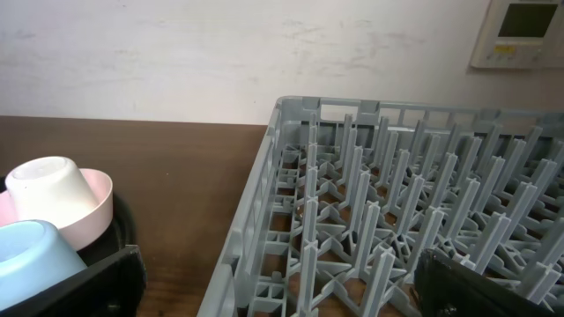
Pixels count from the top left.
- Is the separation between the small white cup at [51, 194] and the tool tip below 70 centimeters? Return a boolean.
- true
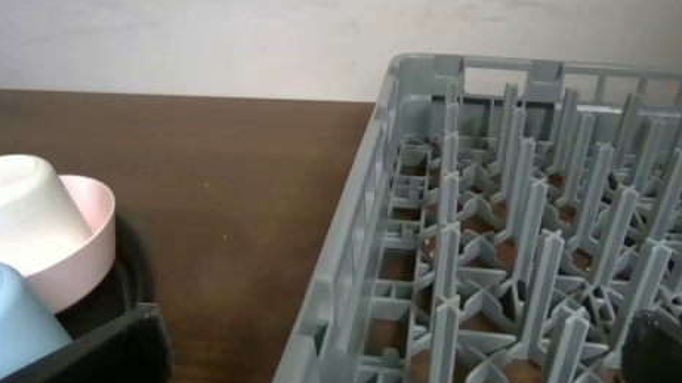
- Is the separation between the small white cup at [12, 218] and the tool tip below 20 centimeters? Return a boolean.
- false
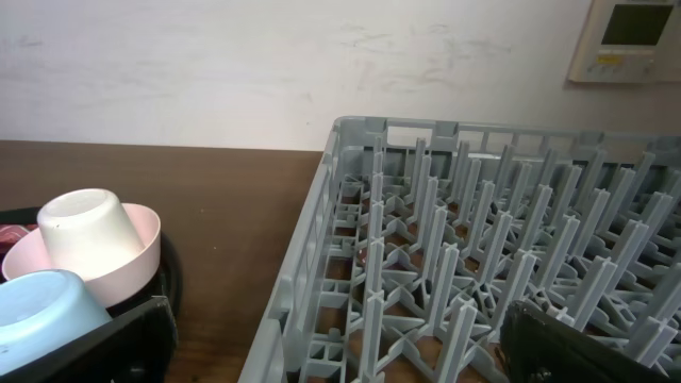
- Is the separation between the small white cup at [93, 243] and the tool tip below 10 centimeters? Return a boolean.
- false
